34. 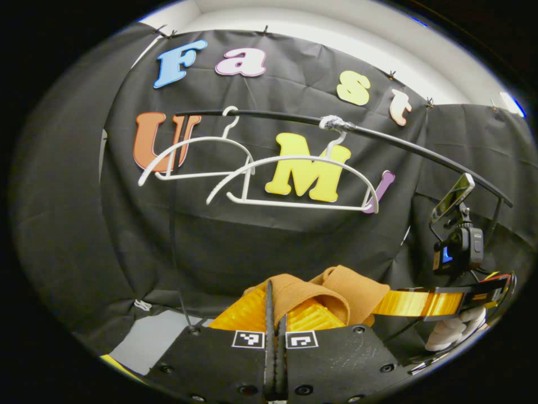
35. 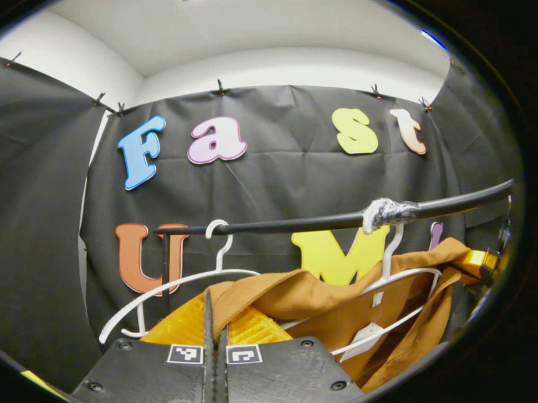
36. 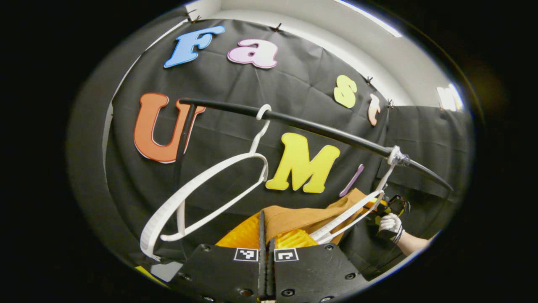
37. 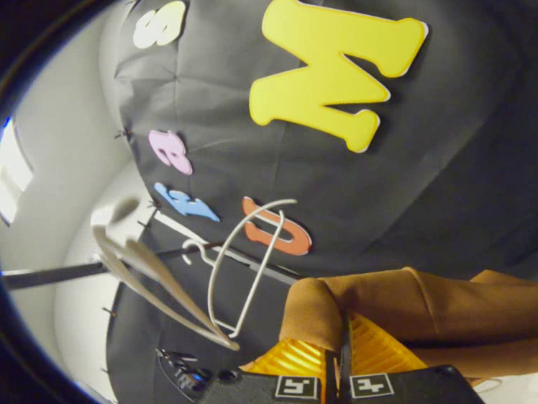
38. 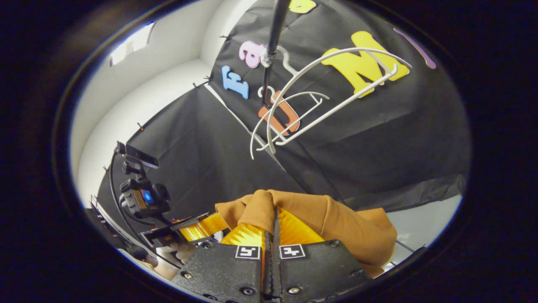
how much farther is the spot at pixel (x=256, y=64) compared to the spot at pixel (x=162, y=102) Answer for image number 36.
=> around 8.2 cm
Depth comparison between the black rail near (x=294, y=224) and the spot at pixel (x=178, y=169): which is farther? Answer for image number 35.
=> the spot at pixel (x=178, y=169)
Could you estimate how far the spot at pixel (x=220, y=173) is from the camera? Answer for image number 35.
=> around 61.3 cm
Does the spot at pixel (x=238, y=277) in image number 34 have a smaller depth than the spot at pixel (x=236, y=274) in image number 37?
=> yes
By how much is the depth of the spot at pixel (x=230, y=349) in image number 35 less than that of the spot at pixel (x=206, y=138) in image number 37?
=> 60.1 cm
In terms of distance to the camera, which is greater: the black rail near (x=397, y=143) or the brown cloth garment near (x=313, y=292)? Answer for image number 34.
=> the black rail
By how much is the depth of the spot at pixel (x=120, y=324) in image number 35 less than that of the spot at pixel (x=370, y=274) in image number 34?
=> 45.6 cm
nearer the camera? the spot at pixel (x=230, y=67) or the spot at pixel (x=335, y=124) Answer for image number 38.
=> the spot at pixel (x=335, y=124)
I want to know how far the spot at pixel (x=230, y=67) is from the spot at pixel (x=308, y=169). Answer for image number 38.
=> around 109.6 cm
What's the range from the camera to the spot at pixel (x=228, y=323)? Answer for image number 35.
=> around 8.8 cm
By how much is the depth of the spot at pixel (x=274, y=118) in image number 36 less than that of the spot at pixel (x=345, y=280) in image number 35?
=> 32.9 cm
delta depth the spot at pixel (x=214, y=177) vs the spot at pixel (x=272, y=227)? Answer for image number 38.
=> around 94.2 cm
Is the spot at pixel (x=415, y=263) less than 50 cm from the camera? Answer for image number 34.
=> no
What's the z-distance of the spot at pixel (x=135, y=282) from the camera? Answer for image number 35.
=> around 48.9 cm
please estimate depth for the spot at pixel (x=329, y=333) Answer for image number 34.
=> around 5.8 cm
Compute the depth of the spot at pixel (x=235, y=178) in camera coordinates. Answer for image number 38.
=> around 106.1 cm
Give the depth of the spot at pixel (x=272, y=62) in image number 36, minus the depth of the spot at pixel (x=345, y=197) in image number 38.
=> -58.7 cm
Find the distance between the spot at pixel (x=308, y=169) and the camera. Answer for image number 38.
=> around 104.1 cm
